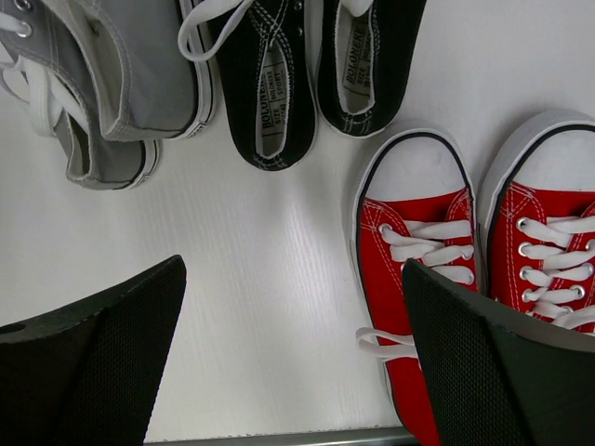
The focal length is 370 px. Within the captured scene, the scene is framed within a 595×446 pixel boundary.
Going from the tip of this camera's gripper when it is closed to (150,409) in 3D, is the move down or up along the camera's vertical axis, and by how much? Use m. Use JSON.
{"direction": "down", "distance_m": 0.043}

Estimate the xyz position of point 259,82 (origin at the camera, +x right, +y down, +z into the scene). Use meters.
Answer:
(-0.025, -0.088, 0.229)

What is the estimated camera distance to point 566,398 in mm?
60

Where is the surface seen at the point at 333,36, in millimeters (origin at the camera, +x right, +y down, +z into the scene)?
(20, -108, 211)

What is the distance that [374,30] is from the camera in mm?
217

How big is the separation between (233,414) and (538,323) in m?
0.322

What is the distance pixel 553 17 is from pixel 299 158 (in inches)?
7.97

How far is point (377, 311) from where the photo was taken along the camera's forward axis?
0.894ft

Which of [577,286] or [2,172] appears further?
[2,172]

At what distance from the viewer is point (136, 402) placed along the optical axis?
10.7 cm

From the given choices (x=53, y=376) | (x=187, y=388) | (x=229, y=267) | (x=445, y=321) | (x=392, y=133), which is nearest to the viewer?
(x=53, y=376)

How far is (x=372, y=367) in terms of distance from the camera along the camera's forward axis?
31.7 cm

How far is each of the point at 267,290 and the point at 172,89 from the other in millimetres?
173

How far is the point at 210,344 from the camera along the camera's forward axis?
0.328 m

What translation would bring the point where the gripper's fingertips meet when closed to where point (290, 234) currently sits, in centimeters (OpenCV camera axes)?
(-0.4, -0.8, 15.2)

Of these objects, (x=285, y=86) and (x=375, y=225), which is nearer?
(x=285, y=86)

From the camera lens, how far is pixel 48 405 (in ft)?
0.231

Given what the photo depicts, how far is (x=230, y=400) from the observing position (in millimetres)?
337

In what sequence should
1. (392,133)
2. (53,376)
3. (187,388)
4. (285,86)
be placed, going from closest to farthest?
(53,376) → (285,86) → (392,133) → (187,388)

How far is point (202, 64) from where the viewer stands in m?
0.252

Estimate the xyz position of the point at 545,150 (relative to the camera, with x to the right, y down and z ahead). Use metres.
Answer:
(0.156, -0.045, 0.229)

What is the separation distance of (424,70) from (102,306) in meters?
0.261

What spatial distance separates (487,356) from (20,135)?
376mm

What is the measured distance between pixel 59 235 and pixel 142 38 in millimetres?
198

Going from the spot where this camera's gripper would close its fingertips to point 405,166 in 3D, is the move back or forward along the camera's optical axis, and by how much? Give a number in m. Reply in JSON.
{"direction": "forward", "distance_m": 0.090}

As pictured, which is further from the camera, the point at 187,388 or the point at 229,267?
the point at 187,388

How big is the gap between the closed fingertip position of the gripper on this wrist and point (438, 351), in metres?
0.063
